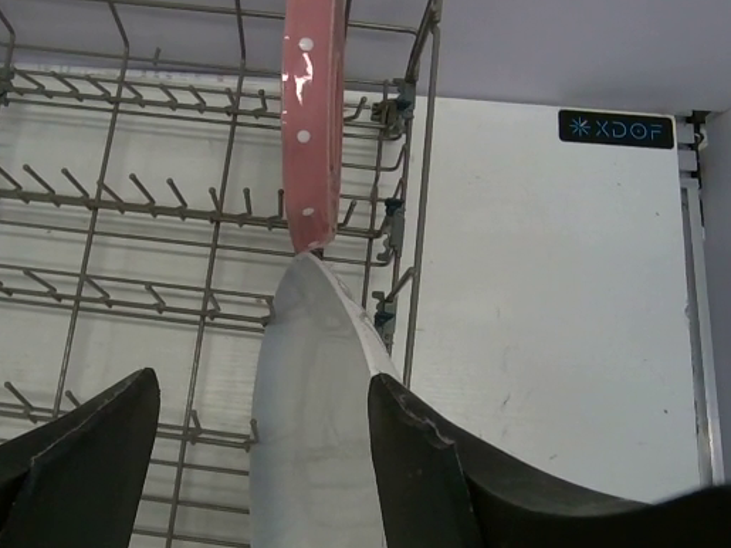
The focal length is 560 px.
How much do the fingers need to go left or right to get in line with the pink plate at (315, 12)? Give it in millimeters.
right by 21
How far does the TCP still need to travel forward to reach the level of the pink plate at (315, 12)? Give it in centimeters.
23.8
